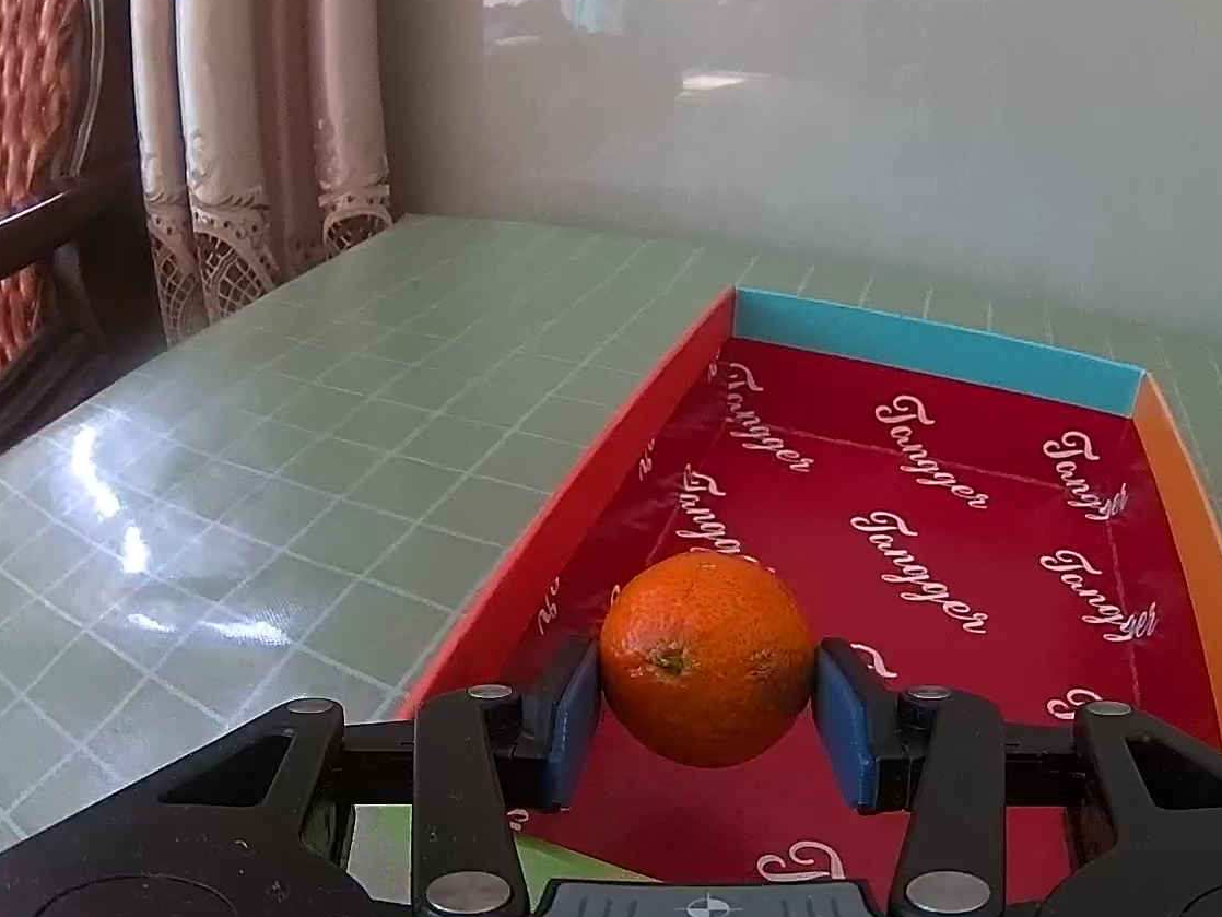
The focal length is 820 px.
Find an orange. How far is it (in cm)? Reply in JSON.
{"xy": [706, 644], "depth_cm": 12.2}
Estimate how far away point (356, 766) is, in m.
0.088
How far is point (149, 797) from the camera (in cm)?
6.5
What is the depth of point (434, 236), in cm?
54.6
